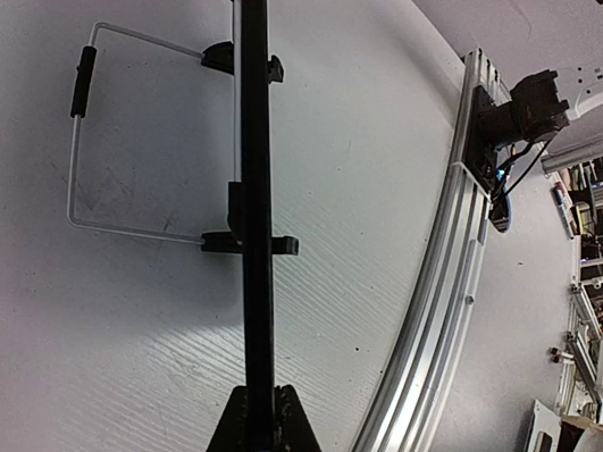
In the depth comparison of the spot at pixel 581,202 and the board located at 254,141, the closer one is the board located at 254,141.
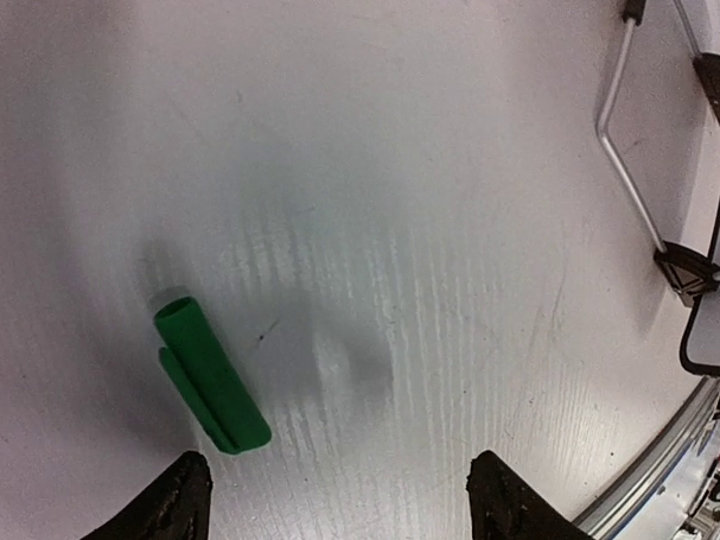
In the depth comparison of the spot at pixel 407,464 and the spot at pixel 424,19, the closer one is the spot at pixel 424,19.
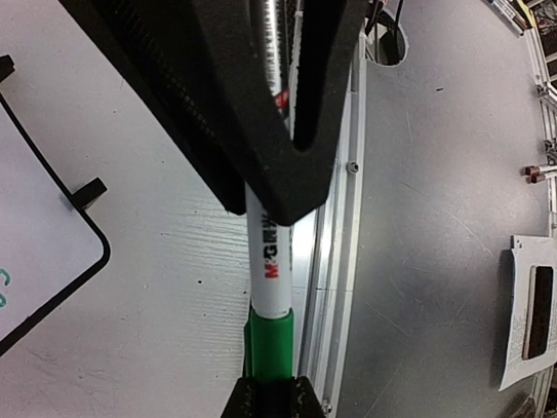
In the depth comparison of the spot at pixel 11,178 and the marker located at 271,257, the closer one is the marker located at 271,257.
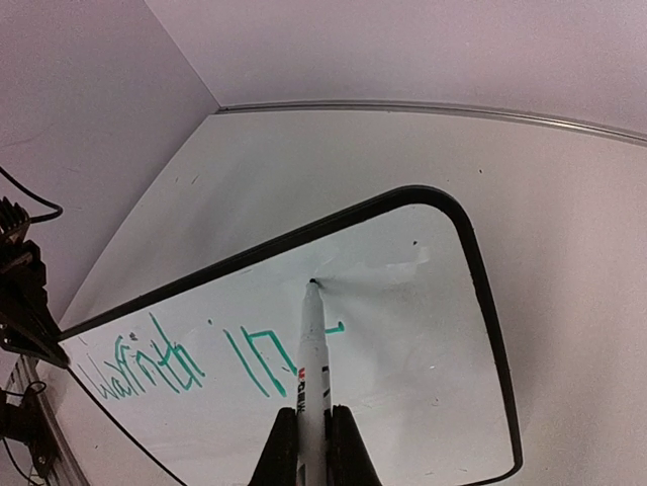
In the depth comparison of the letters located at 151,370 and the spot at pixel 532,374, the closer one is the letters located at 151,370.
